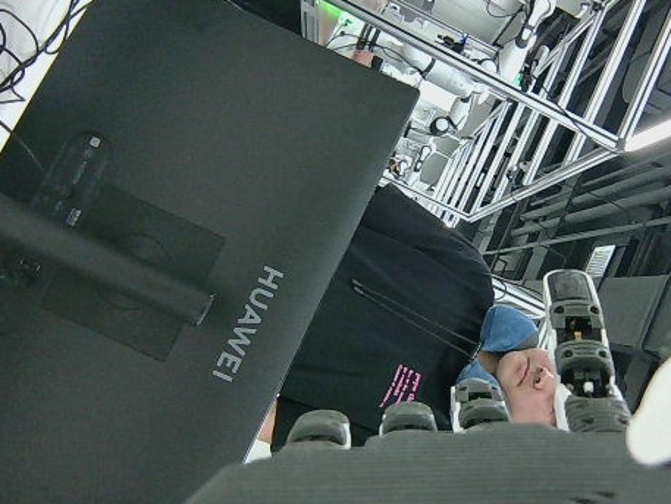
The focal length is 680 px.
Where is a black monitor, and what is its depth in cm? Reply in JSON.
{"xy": [209, 144], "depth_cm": 62.5}
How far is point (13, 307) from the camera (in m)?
0.589
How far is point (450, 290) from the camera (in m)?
1.450
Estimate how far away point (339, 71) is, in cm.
64.4
